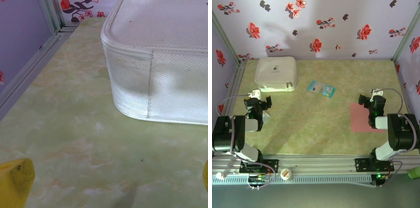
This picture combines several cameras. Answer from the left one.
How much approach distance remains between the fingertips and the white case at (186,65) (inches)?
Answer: 2.6 inches or so.
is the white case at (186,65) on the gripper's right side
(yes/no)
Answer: Yes
